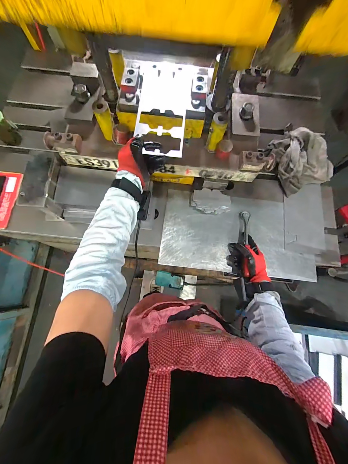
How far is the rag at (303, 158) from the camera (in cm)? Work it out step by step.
Edge pixels: (298, 128), (320, 184)
True span ≈ 21.1 cm
Apparent span = √((320 - 298)² + (184 - 128)²) = 60 px
Focal length ≈ 190 px
Distance = focal length × true span / apparent span = 190 × 21.1 / 60 = 66.8 cm
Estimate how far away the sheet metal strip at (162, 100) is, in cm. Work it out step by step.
Edge pixels: (174, 67), (162, 153)
True span ≈ 22.3 cm
Apparent span = √((174 - 162)² + (153 - 67)²) = 87 px
Distance = focal length × true span / apparent span = 190 × 22.3 / 87 = 48.7 cm
